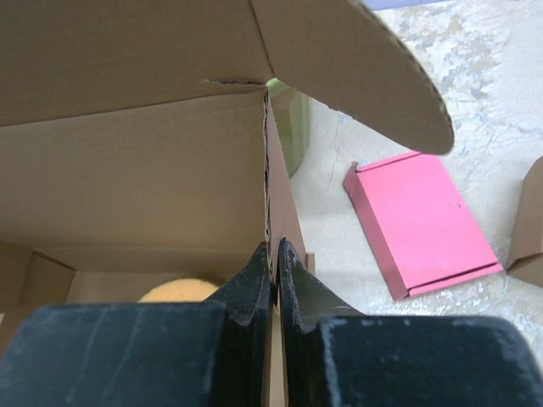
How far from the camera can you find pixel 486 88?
376 millimetres

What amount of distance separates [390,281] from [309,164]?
149 millimetres

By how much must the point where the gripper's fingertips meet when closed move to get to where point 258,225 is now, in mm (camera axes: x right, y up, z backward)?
(-12, 7, -70)

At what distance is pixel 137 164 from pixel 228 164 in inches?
1.84

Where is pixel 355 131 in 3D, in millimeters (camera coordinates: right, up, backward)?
(88, 88, -377)

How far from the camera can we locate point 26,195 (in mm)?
204

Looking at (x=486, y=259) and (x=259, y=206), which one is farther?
(x=486, y=259)

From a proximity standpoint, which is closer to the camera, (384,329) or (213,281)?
(384,329)

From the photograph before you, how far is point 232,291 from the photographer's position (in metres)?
0.088

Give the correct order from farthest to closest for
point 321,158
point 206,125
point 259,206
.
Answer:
point 321,158 → point 259,206 → point 206,125

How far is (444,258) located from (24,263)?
0.374m

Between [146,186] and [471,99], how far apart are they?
36.4 centimetres

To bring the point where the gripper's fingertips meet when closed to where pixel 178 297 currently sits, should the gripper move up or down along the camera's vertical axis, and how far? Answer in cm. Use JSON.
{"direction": "down", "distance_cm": 5.8}

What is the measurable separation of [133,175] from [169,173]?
0.022 metres

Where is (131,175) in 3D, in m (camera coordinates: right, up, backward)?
(-0.076, 0.017, -0.173)

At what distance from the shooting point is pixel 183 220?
0.220 meters

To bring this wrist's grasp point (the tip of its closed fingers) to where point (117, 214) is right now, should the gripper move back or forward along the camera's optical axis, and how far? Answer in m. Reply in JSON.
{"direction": "forward", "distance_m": 0.069}

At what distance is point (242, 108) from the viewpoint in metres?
0.120

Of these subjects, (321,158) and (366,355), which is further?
(321,158)

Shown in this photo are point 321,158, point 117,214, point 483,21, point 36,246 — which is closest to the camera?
point 117,214

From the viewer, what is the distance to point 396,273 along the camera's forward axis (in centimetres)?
28.5

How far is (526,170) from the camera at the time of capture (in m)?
0.330

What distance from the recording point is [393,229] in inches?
11.70

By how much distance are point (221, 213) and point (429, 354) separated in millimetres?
181

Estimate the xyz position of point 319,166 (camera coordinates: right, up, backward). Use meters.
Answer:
(0.045, 0.046, -0.364)

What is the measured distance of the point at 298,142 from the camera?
0.300 meters

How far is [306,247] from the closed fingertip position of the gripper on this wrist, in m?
0.183
